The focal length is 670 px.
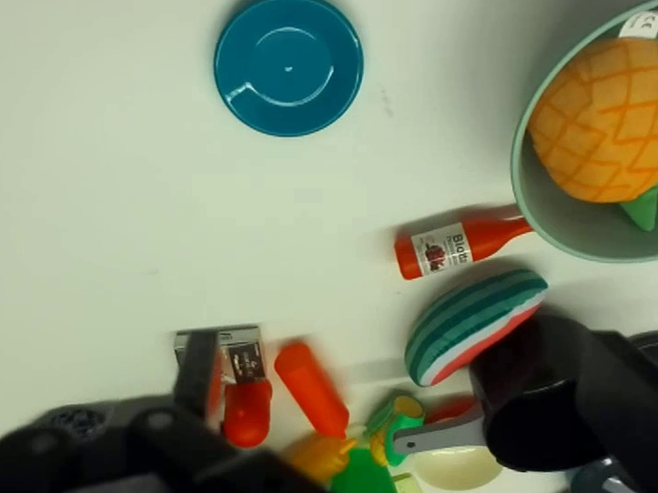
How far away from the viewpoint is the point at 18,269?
54.2 centimetres

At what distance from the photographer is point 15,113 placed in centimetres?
46.9

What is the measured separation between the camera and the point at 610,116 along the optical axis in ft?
1.280

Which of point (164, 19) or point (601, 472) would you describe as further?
point (601, 472)

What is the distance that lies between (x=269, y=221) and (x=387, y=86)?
13.5cm

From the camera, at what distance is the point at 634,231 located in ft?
1.509

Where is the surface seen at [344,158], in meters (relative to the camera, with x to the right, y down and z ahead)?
(0.011, -0.064, 0.496)

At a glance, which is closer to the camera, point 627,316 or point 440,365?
point 440,365

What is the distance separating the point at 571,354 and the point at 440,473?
0.195 m

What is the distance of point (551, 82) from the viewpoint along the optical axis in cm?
41.0

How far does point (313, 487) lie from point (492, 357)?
484mm

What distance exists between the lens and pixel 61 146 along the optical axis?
485mm

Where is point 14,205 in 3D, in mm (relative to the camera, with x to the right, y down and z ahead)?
(-249, -33, 509)

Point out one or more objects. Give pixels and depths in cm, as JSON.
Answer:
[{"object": "red bottle", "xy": [455, 245], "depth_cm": 50.5}]

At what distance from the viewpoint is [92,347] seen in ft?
1.933

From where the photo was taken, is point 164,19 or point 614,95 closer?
point 614,95

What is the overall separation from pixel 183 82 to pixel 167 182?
0.080 m

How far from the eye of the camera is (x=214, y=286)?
554 mm
